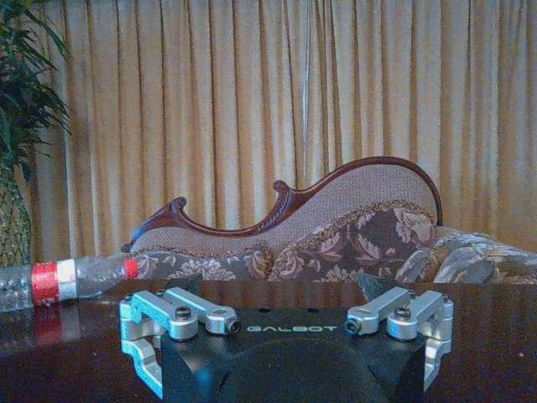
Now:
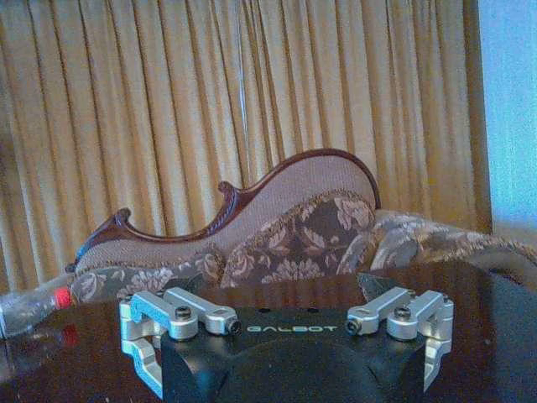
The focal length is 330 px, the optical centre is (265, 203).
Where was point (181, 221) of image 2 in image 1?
[233, 215]
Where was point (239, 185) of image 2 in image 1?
[294, 186]
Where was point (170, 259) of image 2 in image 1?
[220, 252]
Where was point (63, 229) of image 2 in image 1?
[122, 212]
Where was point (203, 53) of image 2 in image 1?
[271, 53]
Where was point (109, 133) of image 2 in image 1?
[173, 124]
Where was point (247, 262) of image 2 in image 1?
[297, 264]
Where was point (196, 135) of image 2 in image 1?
[255, 133]
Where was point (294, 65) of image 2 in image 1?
[361, 70]
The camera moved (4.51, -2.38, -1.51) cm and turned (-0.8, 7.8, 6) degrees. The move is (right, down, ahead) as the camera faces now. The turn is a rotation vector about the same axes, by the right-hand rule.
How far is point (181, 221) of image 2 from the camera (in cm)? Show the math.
Same point in image 1: (233, 215)
Lens distortion: small
Corrected for the turn = (233, 215) rotated by (0.8, -7.8, -6) degrees = (188, 216)
Parallax in x = 188 - 181 = 7 px, too small to triangulate
Depth by eye ≈ 228.2 cm
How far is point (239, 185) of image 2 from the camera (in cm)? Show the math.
Same point in image 1: (294, 186)
Lens distortion: small
Corrected for the turn = (294, 186) rotated by (0.8, -7.8, -6) degrees = (247, 181)
Parallax in x = 247 - 239 = 8 px, too small to triangulate
Depth by eye ≈ 223.8 cm
